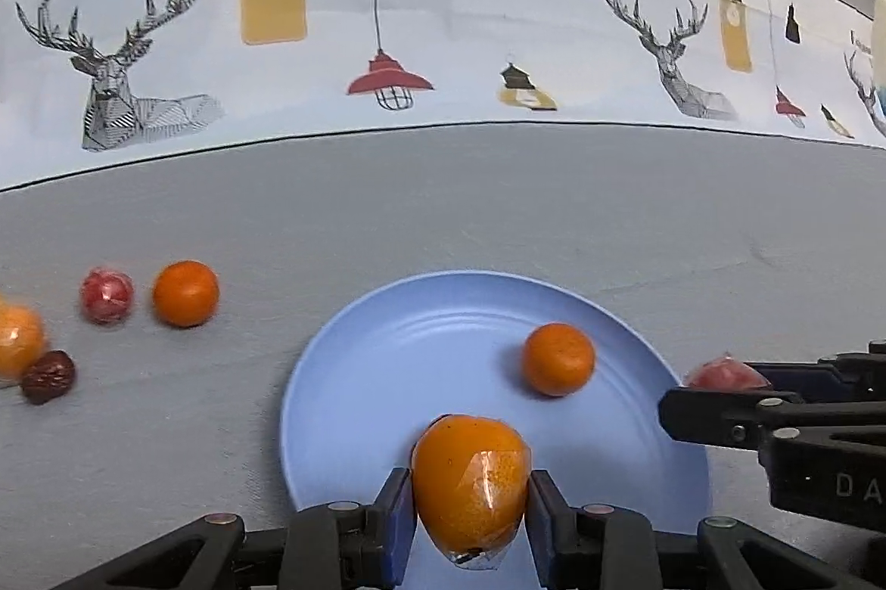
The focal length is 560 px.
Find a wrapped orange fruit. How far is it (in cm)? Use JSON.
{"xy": [471, 488], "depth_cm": 13.6}
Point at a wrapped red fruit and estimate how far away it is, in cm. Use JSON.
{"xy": [107, 295], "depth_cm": 25.1}
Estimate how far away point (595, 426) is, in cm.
28.2
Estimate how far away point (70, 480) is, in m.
0.204
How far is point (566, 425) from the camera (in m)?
0.280
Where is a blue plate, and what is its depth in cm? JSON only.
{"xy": [369, 386], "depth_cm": 26.9}
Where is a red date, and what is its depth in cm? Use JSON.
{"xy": [48, 376], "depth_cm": 21.9}
